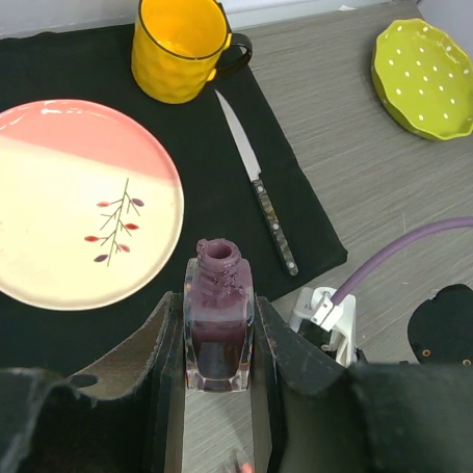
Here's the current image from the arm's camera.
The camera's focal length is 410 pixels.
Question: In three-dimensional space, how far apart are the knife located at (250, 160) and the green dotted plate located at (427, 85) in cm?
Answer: About 33.3 centimeters

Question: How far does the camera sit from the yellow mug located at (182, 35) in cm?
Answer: About 44.1 centimeters

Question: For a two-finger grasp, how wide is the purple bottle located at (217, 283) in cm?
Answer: About 1.9 centimeters

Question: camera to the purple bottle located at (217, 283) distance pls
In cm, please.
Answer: About 11.8 centimeters

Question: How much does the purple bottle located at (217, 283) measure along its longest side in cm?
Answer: About 4.8 centimeters

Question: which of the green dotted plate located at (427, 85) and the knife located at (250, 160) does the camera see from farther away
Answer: The green dotted plate

